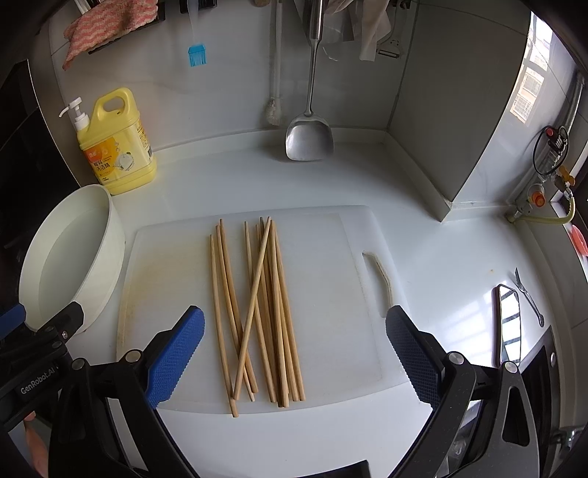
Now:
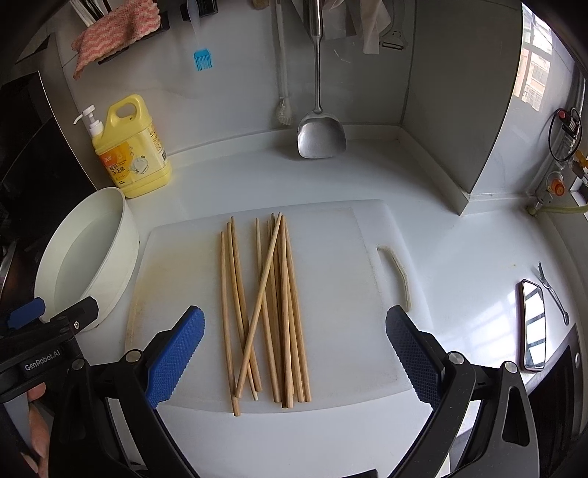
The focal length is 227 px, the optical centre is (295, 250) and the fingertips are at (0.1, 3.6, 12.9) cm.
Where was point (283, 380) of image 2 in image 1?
[278, 381]
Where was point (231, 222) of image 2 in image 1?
[220, 225]
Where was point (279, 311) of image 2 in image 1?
[271, 316]
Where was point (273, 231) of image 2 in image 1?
[263, 235]
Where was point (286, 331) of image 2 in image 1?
[279, 335]
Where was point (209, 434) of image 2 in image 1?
[208, 435]
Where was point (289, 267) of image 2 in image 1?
[279, 272]
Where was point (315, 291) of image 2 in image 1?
[305, 295]
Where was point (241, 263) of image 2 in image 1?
[232, 267]
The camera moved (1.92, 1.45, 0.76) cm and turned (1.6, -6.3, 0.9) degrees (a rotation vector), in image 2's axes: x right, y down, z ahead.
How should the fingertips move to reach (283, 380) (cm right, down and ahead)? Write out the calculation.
Match in image 1: (278, 381)
Lens distortion: large, but it has little effect on this depth
Without the rotation = (278, 381) rotated by (-1.6, 6.3, -0.9) degrees = (305, 389)
Disparity in x = 305 − 283 = 22 px
Pixels from centre = 305 − 295 = 10 px
Depth = (focal length × move right − pixels from centre × move ahead) ÷ disparity = (227 × 1.92 − 10 × 0.76) ÷ 22 = (435.84 − 7.6) ÷ 22 = 428.24 ÷ 22 = 19.5 cm
Right of the camera ≈ -1.2 cm
Down from the camera ≈ 12.6 cm
Offset = (right, down, depth) − fingertips = (-1.2, 12.6, 19.5) − (0.1, 3.6, 12.9) = (-1.3, 9.0, 6.6) cm
Is that point where the fingertips would close? no
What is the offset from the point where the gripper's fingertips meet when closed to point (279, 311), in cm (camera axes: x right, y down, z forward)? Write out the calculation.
Match in image 1: (271, 316)
Lens distortion: small
Without the rotation = (271, 316) rotated by (-1.6, 6.3, -0.9) degrees = (297, 323)
Disparity in x = 297 − 279 = 18 px
Pixels from centre = 297 − 295 = 2 px
Depth = (focal length × move right − pixels from centre × move ahead) ÷ disparity = (227 × 1.92 − 2 × 0.76) ÷ 18 = (435.84 − 1.52) ÷ 18 = 434.32 ÷ 18 = 24.1 cm
Right of the camera ≈ -1.8 cm
Down from the camera ≈ 6.7 cm
Offset = (right, down, depth) − fingertips = (-1.8, 6.7, 24.1) − (0.1, 3.6, 12.9) = (-1.9, 3.1, 11.2) cm
Is that point where the fingertips would close? no
